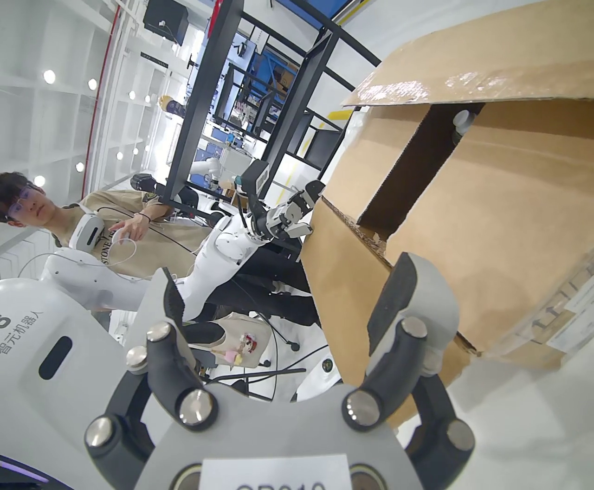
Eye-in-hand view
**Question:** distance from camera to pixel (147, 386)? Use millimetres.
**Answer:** The depth is 75mm.

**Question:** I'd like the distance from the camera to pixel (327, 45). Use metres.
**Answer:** It's about 0.721m away.

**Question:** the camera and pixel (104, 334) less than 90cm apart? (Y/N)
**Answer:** Y

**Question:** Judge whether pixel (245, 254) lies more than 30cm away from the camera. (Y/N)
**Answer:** Y

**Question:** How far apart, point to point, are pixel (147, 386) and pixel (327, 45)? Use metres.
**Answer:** approx 0.981m

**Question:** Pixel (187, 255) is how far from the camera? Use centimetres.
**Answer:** Around 89.5cm.

